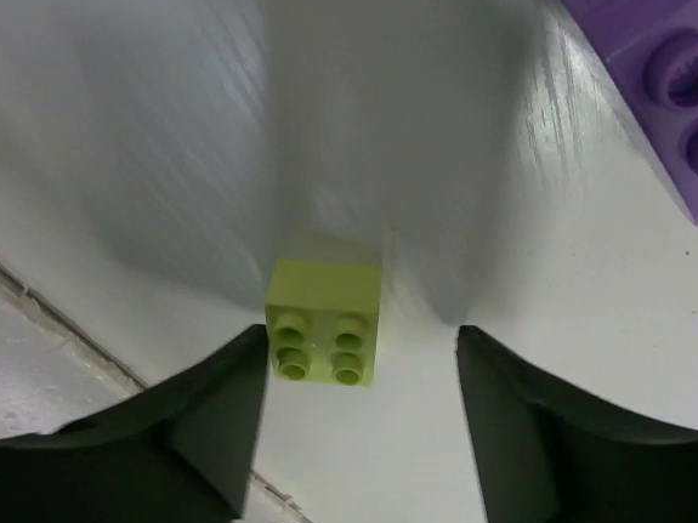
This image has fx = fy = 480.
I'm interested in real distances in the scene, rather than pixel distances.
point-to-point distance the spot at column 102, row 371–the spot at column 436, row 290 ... 0.128 m.
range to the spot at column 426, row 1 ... 0.094 m.
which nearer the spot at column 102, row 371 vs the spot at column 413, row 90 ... The spot at column 413, row 90.
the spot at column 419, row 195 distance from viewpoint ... 0.124 m.
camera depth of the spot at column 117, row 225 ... 0.140 m.
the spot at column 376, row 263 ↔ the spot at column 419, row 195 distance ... 0.026 m.
